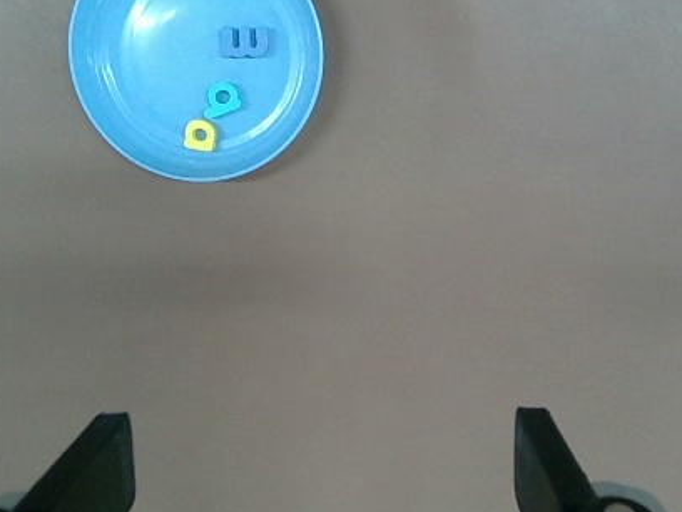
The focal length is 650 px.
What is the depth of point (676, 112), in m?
0.521
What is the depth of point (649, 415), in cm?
56.8
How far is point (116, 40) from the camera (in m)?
0.512
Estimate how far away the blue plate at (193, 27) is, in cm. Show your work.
Physical span: about 19.5 cm
Edges: (69, 51), (321, 51)
Apparent span = 321 - 69 = 252 px
Distance from the camera = focal length * physical span / apparent span = 650 * 19.5 / 252 = 50.3 cm
